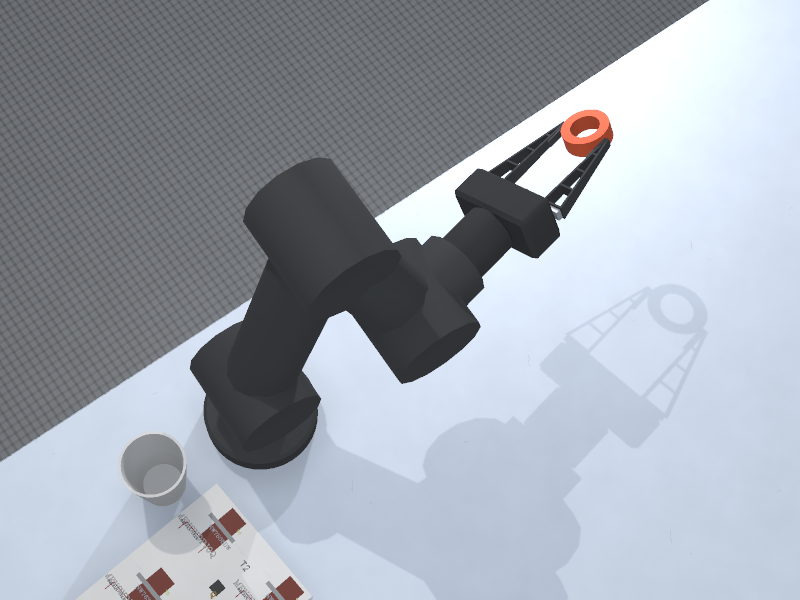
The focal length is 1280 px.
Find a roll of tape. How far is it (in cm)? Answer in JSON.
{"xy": [582, 124], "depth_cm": 136.3}
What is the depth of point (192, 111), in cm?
235.8
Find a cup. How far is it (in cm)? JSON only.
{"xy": [154, 467], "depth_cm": 146.1}
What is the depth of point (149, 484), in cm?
145.4
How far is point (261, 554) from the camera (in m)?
1.423
